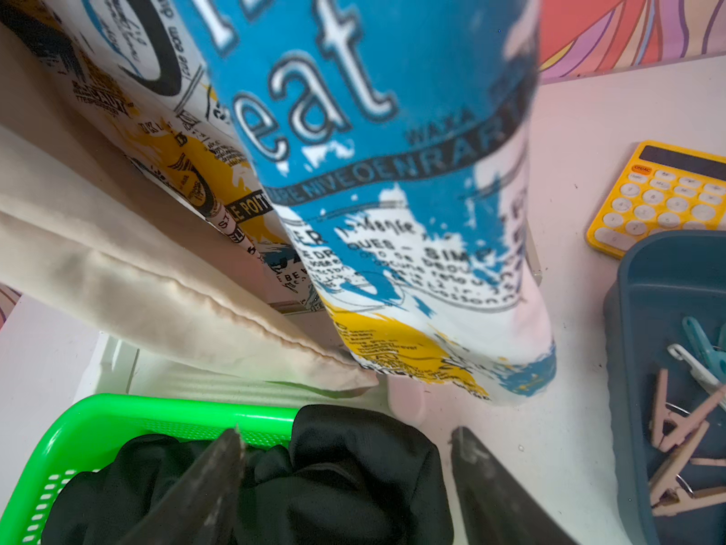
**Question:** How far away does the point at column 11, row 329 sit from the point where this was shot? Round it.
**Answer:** I'd say 50 cm.

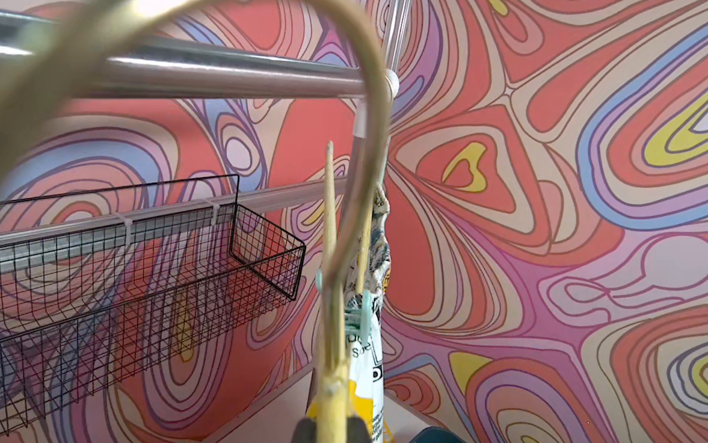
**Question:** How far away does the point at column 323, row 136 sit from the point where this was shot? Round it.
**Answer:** I'd say 82 cm.

